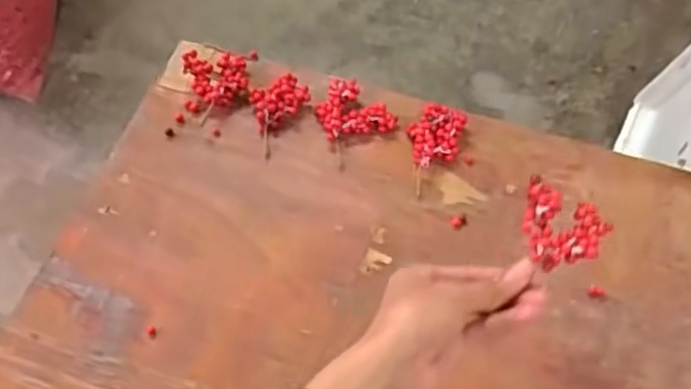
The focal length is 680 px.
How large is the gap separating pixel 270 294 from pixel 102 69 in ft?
3.00

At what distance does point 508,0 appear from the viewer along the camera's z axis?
1358mm

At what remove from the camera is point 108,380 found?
526 mm

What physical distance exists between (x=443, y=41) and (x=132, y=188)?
850 mm

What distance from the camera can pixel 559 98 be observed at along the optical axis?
4.102 feet

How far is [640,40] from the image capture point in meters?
1.29

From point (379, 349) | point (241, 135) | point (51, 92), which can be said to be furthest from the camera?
point (51, 92)

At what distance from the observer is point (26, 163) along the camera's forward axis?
4.005ft

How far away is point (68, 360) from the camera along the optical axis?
0.54 meters

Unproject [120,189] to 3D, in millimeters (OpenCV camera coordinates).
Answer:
(-201, -4, 608)

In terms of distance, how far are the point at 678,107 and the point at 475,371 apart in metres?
0.74

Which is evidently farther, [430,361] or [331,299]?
[331,299]

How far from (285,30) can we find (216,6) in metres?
0.15

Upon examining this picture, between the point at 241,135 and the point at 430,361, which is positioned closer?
the point at 430,361

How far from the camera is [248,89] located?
2.109 ft

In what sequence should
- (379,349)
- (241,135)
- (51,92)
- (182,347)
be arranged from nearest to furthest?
(379,349) → (182,347) → (241,135) → (51,92)

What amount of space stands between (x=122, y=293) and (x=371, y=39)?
0.89 meters

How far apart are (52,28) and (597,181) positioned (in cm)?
110.5

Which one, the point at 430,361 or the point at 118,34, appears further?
the point at 118,34

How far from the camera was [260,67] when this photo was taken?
26.44 inches

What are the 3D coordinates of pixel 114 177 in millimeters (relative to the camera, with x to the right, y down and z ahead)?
(-208, -15, 614)

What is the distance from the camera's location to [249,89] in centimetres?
64.4

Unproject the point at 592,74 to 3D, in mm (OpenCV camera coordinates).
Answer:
(463, -226, 1276)
